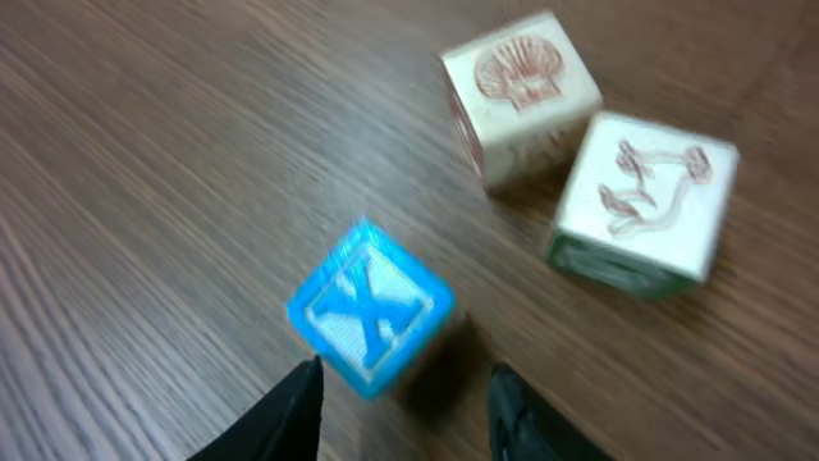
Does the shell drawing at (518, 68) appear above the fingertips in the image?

Yes.

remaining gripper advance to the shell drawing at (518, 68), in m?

0.04 m.

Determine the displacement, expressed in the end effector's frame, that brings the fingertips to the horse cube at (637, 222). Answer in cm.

5 cm to the right, 4 cm up, 1 cm forward.

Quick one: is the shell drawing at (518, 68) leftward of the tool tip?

No.

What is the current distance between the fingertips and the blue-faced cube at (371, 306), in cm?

2 cm.

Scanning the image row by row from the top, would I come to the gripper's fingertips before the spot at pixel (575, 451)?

Yes.

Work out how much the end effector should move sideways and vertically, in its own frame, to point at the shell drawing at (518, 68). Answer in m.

0.03 m to the right, 0.06 m up.

